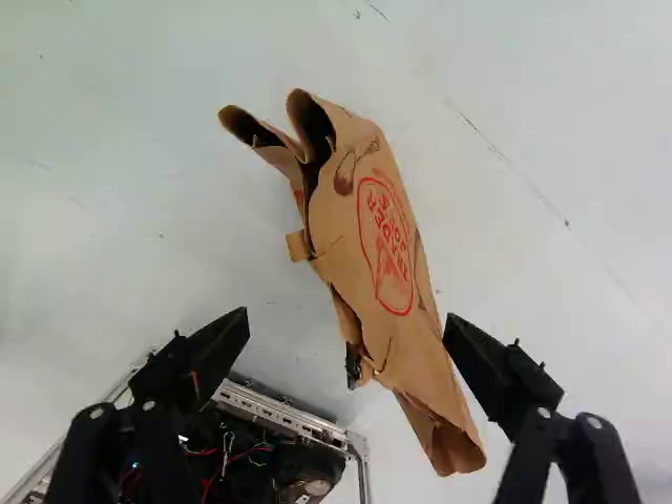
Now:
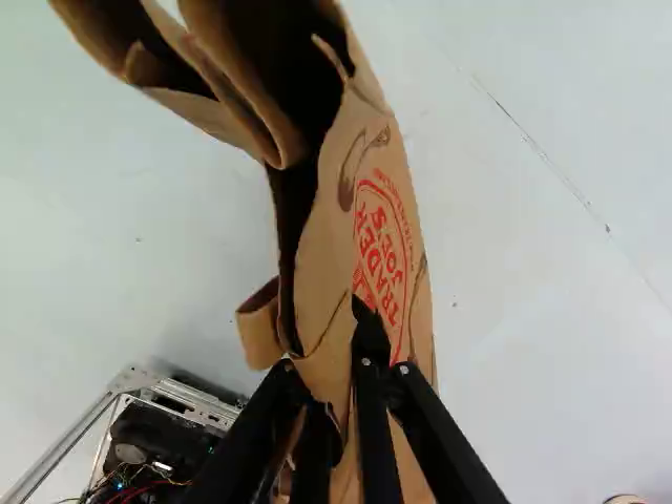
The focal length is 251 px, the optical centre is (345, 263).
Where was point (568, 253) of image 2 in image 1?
[533, 244]
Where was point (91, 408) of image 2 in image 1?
[119, 382]
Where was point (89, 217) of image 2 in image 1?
[121, 215]
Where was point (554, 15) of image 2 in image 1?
[511, 46]
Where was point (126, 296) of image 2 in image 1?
[149, 285]
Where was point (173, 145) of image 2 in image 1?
[197, 153]
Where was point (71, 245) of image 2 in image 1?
[103, 239]
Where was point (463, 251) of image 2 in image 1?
[443, 243]
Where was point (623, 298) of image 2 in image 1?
[585, 284]
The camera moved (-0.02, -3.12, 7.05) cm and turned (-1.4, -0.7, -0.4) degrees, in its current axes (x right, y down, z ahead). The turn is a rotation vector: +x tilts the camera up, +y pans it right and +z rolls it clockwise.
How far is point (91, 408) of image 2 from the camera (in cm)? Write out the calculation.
In image 1: (119, 382)
Lens distortion: too large to triangulate
Depth by eye ≈ 39.5 cm
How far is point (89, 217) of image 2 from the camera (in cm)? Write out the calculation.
In image 1: (121, 215)
Lens distortion: small
Without the rotation = (121, 215) rotated by (1.4, 0.7, 0.4) degrees = (126, 208)
Shift in x = 126 - 89 = 37 px
Pixels from centre = 126 - 345 = -219 px
Depth = (focal length · move right - pixels from centre · move ahead) / shift = (251 · (-0.02) - (-219) · 7.05) / 37 = (-5.02 - (-1543.95)) / 37 = 1538.93 / 37 = 41.6 cm
